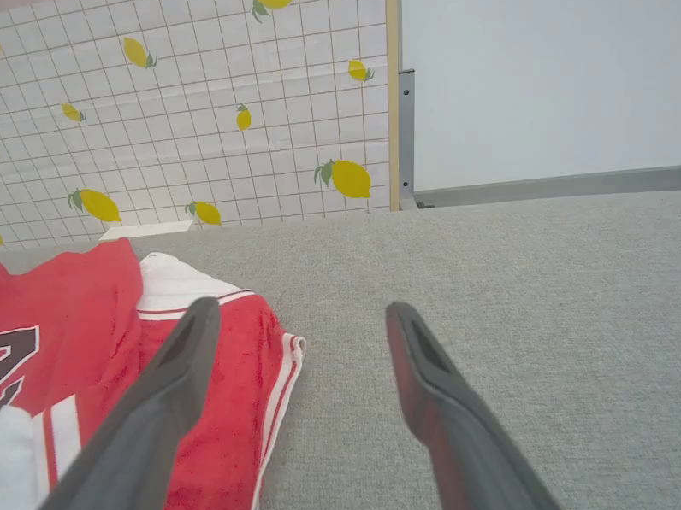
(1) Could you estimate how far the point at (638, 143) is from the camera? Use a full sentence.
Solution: Judging by eye, the point at (638, 143) is 108.9 cm from the camera.
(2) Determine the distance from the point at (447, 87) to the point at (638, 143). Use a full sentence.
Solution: The distance from the point at (447, 87) to the point at (638, 143) is 48.8 cm.
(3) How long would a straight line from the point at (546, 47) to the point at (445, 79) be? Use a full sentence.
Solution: Taking depth into account, the point at (546, 47) and the point at (445, 79) are 21.3 cm apart.
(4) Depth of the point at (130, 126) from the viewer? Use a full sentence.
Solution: Measured from the camera, the point at (130, 126) is 84.5 cm away.
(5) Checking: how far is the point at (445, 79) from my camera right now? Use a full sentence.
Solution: The point at (445, 79) has a depth from the camera of 99.6 cm.
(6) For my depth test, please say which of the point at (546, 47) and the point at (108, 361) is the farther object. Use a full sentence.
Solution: Between the point at (546, 47) and the point at (108, 361), the more distant from the lens is the point at (546, 47).
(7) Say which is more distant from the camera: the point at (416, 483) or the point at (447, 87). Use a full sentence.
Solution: Comparing the point at (447, 87) and the point at (416, 483), the more distant object is the point at (447, 87).
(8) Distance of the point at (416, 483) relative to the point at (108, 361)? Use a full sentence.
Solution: Taking depth into account, the point at (108, 361) and the point at (416, 483) are 17.4 cm apart.
